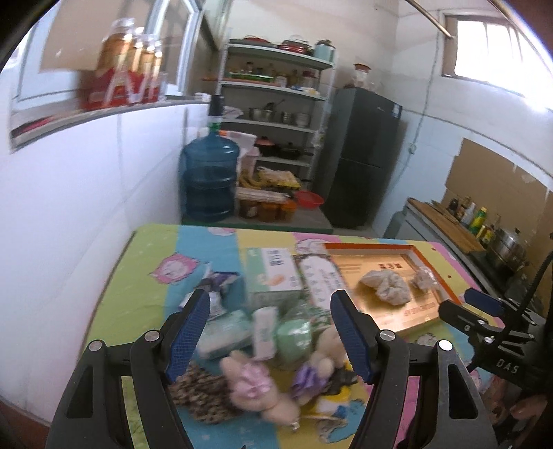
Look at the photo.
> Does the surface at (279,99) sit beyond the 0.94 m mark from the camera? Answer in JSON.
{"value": true}
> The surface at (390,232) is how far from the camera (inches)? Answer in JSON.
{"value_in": 64.0}
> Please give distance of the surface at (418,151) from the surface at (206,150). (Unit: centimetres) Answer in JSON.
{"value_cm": 196.1}
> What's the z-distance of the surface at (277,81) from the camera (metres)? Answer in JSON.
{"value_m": 1.705}
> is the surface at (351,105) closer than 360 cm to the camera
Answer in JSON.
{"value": true}
